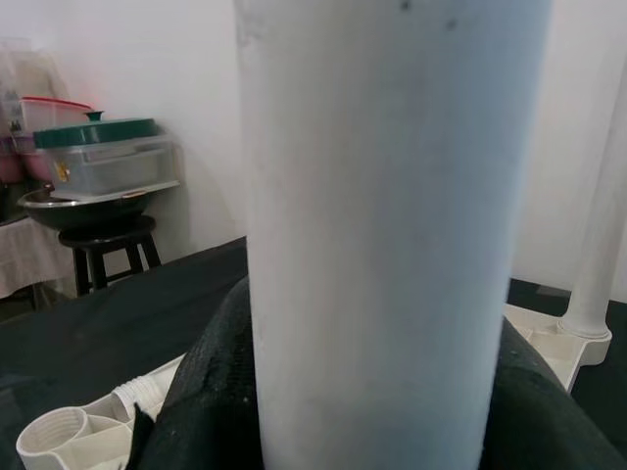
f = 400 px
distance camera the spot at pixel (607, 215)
36.1 cm.
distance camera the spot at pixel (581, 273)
40.4 cm.
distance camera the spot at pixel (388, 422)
5.7 cm.
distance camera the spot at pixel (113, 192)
93.6 cm.
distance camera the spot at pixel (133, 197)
98.4 cm.
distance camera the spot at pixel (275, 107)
5.1 cm.
